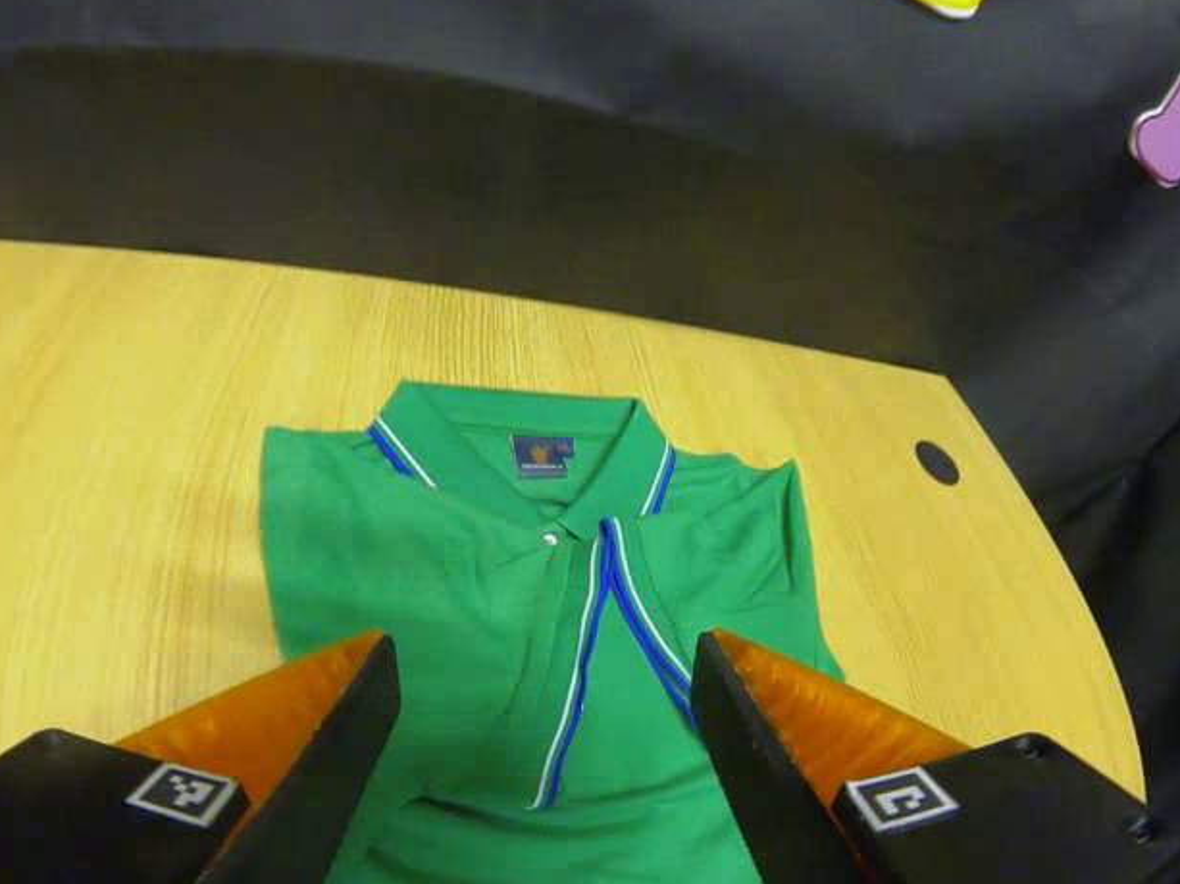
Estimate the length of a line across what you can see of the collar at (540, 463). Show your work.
Actual size ≈ 14.9 cm
Edges: (397, 452), (664, 473)
Apparent size = sqrt((664 - 397)^2 + (473 - 452)^2) = 268 px
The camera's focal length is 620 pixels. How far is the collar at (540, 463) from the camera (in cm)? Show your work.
Depth = focal length * actual size / apparent size = 620 * 14.9 / 268 = 34.5 cm
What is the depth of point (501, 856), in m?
0.182
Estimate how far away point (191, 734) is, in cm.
8.3
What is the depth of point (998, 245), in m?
0.361
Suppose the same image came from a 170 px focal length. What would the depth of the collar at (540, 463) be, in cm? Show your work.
Depth = focal length * actual size / apparent size = 170 * 14.9 / 268 = 9.5 cm
